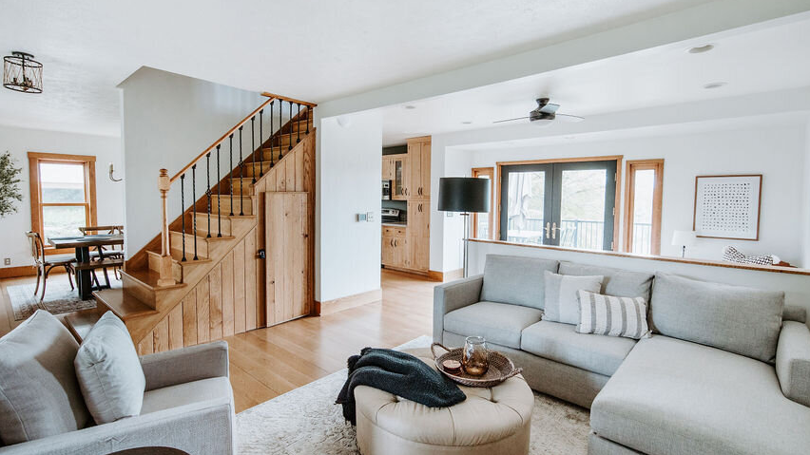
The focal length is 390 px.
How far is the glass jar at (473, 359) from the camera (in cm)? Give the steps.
Edges: (475, 336), (475, 376)
Actual size ≈ 21.9 cm
Apparent size = 376 - 336 = 40 px
Distance = focal length · actual size / apparent size = 390 · 21.9 / 40 = 213.5 cm
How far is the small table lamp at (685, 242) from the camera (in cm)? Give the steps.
Edges: (684, 230), (684, 257)
Actual size ≈ 34.3 cm
Apparent size = 257 - 230 = 27 px
Distance = focal length · actual size / apparent size = 390 · 34.3 / 27 = 495.4 cm
